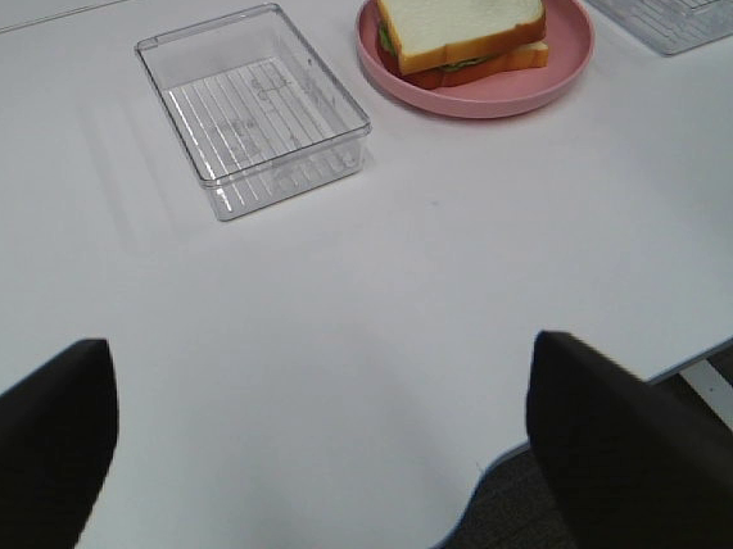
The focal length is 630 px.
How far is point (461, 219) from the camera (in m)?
0.464
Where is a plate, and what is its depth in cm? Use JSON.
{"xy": [515, 92], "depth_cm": 54.8}
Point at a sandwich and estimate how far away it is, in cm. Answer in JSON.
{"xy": [455, 26], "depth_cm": 53.3}
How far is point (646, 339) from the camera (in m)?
0.396
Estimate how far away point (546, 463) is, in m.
0.113
